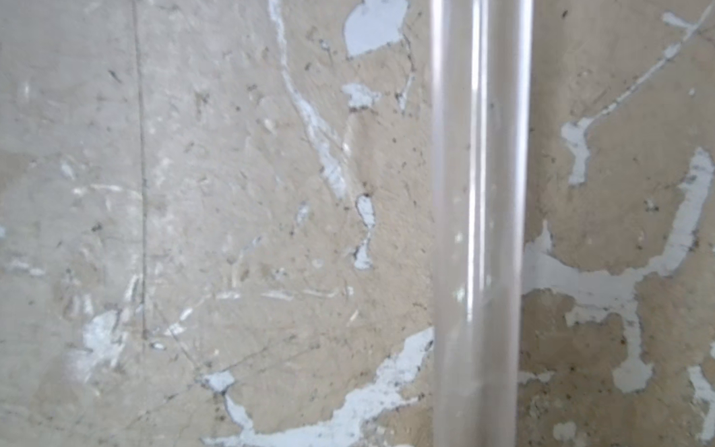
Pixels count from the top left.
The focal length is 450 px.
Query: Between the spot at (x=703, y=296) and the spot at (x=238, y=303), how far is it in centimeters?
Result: 13.6 centimetres
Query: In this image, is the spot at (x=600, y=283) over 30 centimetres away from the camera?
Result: no
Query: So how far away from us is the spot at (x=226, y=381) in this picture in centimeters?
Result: 12.8 centimetres
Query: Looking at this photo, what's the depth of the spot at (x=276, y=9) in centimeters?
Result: 11.8 centimetres
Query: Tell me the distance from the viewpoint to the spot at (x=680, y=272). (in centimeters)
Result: 11.9 centimetres
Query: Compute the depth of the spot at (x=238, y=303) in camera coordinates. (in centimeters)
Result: 12.5 centimetres
